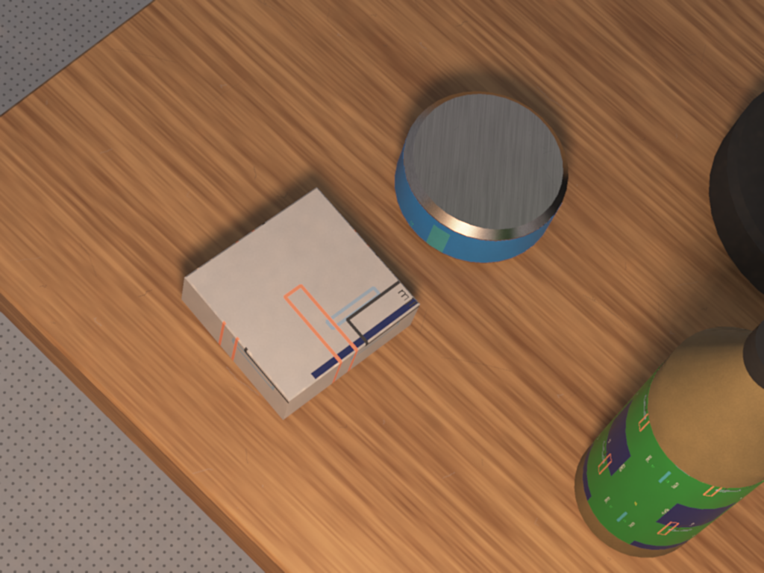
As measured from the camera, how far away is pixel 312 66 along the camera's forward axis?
2.805 feet

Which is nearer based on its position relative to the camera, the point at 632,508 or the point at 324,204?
the point at 632,508

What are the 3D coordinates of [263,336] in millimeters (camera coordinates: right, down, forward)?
(-56, 24, 757)

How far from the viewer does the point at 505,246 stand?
2.637ft

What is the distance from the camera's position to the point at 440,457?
2.548 feet

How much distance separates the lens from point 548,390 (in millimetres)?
801

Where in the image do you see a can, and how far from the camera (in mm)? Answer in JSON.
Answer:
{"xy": [480, 177], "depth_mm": 804}

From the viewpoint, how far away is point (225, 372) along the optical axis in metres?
0.776

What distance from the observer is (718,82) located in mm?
895

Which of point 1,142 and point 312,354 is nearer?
point 312,354

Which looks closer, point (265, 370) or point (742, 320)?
point (265, 370)

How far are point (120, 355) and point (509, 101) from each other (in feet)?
0.771

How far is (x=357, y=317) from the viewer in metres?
0.769

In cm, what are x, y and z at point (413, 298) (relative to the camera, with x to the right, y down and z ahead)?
(1.5, 0.6, 77.8)

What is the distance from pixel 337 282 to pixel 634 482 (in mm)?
172

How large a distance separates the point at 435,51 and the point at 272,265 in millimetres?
174

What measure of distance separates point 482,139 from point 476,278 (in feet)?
0.232

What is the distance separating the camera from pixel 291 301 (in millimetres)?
767
